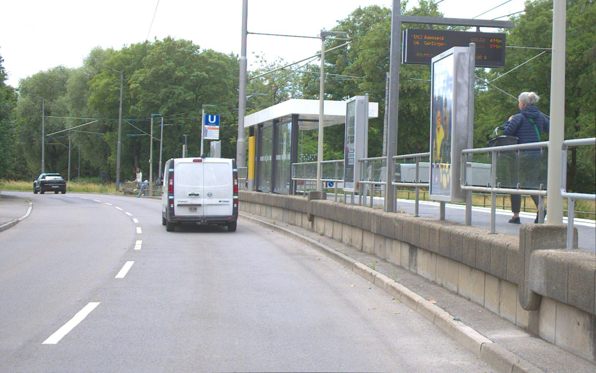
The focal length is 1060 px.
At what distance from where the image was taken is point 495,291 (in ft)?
35.3

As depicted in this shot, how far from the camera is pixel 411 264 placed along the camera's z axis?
608 inches

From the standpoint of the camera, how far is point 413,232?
1480 centimetres

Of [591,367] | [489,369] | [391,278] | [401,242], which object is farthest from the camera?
[401,242]

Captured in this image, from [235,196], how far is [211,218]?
2.70 feet

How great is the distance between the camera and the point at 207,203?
88.1 feet

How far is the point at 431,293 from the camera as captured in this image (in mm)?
12709

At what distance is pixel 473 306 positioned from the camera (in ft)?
37.5

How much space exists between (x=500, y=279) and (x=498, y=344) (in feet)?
4.28

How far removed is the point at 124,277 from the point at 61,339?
597cm

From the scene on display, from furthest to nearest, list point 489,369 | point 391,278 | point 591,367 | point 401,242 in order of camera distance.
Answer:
1. point 401,242
2. point 391,278
3. point 489,369
4. point 591,367

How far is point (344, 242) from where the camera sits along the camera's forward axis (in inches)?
870

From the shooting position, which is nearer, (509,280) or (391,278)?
(509,280)

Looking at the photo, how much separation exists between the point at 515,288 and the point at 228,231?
19.2m

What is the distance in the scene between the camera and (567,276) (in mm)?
8053

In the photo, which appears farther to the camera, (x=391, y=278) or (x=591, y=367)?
(x=391, y=278)

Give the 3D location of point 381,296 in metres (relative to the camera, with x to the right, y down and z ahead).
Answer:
(1.10, 1.45, 13.72)

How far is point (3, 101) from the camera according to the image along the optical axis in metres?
54.8

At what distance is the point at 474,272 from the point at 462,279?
591mm

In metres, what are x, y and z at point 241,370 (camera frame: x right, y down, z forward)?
(-0.43, 1.47, 8.35)

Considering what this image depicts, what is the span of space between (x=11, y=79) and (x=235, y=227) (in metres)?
34.1

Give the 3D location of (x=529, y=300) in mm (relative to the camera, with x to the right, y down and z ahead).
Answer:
(1993, 996, 9078)

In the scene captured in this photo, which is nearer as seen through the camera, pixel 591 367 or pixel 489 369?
pixel 591 367
